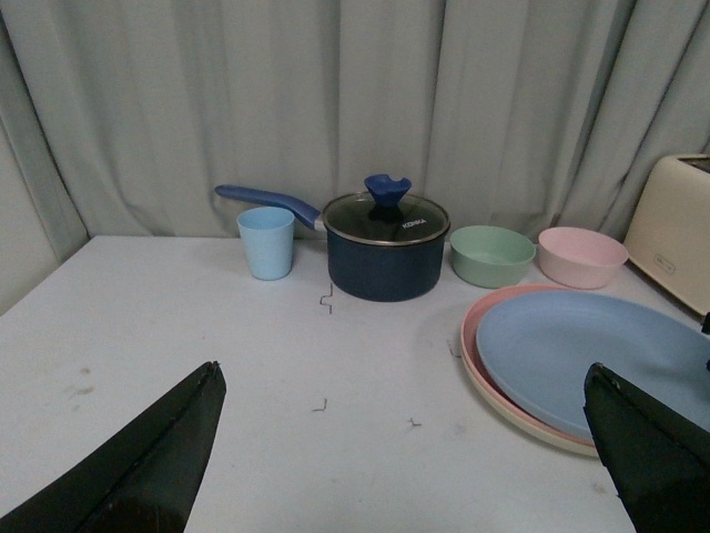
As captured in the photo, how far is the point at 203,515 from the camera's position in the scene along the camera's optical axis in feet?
1.085

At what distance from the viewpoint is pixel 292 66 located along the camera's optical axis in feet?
1.833

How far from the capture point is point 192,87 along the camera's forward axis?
1.881ft

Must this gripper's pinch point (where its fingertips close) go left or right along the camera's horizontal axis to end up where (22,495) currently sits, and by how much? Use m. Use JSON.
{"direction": "left", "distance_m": 0.269}

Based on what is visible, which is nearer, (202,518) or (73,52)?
(202,518)

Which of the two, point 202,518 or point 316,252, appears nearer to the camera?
point 202,518

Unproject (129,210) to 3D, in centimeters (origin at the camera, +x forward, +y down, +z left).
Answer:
(68.3, -9.7, 35.0)

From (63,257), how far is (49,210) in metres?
0.073

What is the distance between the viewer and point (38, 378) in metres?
0.454

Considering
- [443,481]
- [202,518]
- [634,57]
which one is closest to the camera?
[202,518]

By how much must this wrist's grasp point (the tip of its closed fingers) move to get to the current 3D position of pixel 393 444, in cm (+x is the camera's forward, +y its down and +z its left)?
(28.6, 12.9, -2.5)

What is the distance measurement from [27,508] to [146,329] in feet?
1.661

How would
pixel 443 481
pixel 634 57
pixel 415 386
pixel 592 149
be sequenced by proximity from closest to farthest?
pixel 443 481
pixel 415 386
pixel 634 57
pixel 592 149

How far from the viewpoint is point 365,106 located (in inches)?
22.93

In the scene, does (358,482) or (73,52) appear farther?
(73,52)

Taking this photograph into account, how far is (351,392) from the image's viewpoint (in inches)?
17.30

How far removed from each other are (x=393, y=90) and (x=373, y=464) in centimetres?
44.7

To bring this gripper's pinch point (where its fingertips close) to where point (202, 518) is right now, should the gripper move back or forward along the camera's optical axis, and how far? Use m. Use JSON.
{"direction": "forward", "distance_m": 0.228}

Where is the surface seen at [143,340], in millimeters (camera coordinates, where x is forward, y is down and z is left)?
(508, 77, 243)

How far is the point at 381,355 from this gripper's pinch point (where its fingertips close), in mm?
392

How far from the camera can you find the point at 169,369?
0.467m

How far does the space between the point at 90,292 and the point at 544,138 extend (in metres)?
0.657

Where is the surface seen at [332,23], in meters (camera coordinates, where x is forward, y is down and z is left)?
(0.537, -0.304, 0.027)

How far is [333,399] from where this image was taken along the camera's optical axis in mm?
432

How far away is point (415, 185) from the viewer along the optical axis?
25.65 inches

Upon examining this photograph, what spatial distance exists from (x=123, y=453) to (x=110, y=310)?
554 mm

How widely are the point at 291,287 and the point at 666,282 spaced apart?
1.671 feet
